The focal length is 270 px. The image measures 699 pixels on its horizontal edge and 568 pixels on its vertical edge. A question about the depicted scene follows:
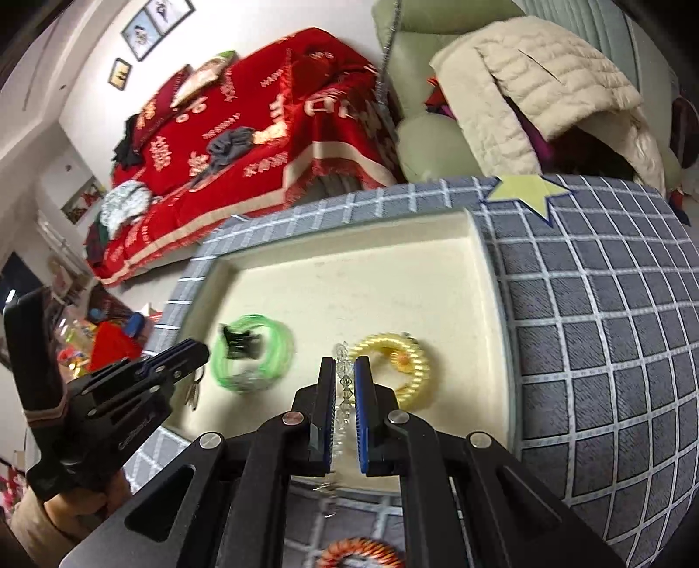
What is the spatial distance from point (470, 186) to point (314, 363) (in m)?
0.251

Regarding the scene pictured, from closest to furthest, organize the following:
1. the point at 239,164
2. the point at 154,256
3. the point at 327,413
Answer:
the point at 327,413
the point at 239,164
the point at 154,256

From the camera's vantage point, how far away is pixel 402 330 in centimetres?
19.5

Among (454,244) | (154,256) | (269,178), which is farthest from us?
(154,256)

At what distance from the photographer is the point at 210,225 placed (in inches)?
42.90

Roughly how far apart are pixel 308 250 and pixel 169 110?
180.2 cm

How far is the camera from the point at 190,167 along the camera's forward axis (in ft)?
4.653

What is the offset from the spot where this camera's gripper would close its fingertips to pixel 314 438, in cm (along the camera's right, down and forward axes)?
(-0.9, 0.4, -5.9)

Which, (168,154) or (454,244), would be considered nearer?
(454,244)

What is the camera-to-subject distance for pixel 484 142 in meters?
0.392

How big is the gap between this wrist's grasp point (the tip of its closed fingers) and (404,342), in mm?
55

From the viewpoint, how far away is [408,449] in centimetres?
6.3

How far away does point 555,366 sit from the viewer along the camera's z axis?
0.439 feet

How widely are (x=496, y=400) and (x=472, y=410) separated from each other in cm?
1.6

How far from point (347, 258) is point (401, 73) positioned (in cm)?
93.9

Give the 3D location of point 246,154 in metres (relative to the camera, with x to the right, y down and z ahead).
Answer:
(-0.448, -0.677, 1.074)

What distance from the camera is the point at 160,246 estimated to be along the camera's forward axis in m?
1.262

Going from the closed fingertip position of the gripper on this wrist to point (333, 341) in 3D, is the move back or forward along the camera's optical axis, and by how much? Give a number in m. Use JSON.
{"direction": "forward", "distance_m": 0.082}

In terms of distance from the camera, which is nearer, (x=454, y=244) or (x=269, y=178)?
(x=454, y=244)

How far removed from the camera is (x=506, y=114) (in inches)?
13.21

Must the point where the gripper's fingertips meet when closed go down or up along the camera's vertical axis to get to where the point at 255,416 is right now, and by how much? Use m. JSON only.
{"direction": "down", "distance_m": 0.058}

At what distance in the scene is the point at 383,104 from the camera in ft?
1.850

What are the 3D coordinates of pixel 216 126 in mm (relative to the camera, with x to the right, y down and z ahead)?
(-755, -1026, 1239)

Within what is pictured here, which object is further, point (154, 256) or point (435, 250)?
point (154, 256)

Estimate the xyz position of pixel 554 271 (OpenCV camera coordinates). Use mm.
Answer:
(176, -22, 171)

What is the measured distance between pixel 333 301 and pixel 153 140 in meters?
2.125

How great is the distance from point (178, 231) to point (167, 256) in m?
0.375
